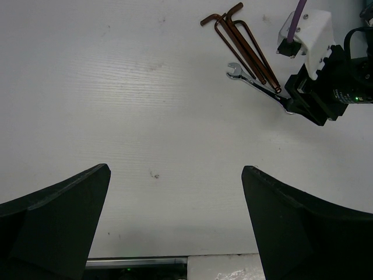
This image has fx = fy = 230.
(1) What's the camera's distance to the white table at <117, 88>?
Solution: 38.2 cm.
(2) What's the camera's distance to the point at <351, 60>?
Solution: 27.0 cm.
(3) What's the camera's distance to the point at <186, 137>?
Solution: 39.6 cm.
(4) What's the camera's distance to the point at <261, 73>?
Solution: 41.4 cm.
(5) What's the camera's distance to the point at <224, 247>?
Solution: 40.0 cm.
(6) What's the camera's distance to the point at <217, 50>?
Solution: 40.7 cm.
